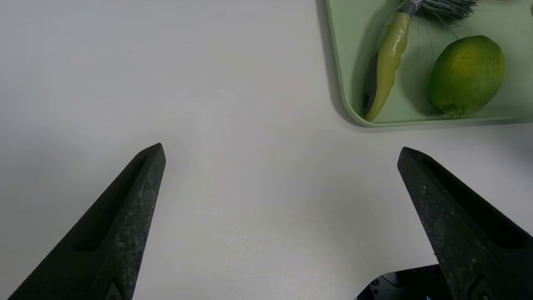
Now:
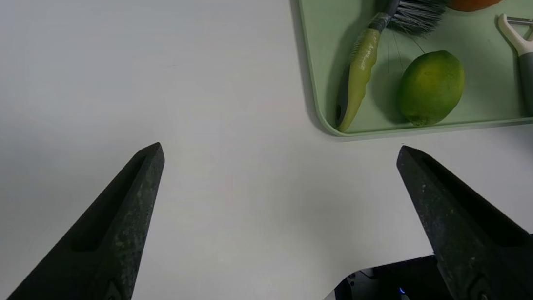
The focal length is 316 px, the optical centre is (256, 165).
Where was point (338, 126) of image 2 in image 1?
[365, 115]
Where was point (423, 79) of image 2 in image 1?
[460, 64]
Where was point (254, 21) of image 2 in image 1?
[275, 5]
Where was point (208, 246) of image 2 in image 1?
[224, 242]
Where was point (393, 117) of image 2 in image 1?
[423, 109]
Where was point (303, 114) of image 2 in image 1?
[327, 102]
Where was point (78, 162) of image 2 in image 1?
[88, 147]
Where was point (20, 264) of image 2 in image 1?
[21, 254]
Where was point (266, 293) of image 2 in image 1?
[286, 295]
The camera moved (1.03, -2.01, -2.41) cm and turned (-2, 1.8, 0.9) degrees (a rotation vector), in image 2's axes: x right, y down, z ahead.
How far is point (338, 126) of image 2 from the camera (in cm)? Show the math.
Same point in image 1: (365, 115)
Lens distortion: small
Without the rotation = (365, 115) rotated by (2, -1.8, -0.9) degrees = (354, 103)
Disparity in y = 103 - 126 = -23 px
Pixels from centre = 103 - 165 = -62 px
Depth = (focal length × move down - pixels from centre × move ahead) / disparity = (316 × (-2.01) - (-62) × (-2.41)) / (-23) = (-635.16 - 149.42) / (-23) = -784.58 / (-23) = 34.1 cm
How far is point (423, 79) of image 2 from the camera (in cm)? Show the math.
Same point in image 1: (460, 64)
Lens distortion: small
Without the rotation = (460, 64) rotated by (2, -1.8, -0.9) degrees = (447, 51)
Disparity in y = 51 - 79 = -28 px
Pixels from centre = 51 - 165 = -114 px
Depth = (focal length × move down - pixels from centre × move ahead) / disparity = (316 × (-2.01) - (-114) × (-2.41)) / (-28) = (-635.16 - 274.74) / (-28) = -909.9 / (-28) = 32.5 cm
